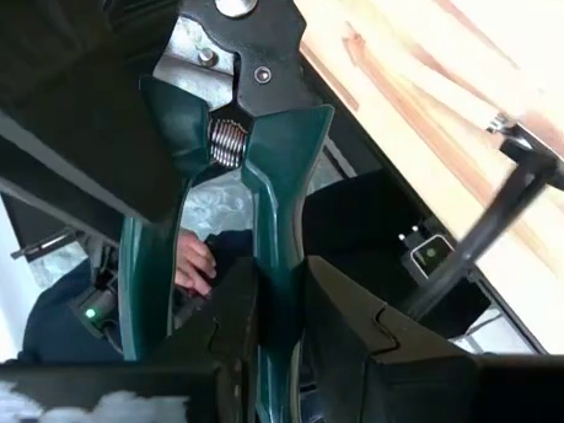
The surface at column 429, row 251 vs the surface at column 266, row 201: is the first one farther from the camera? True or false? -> True.
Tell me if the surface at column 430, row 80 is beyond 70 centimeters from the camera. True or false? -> False.
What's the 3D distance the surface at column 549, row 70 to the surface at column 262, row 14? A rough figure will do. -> Around 25 centimeters, point to point.
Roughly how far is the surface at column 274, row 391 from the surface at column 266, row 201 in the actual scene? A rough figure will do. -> About 5 centimeters, straight-line.
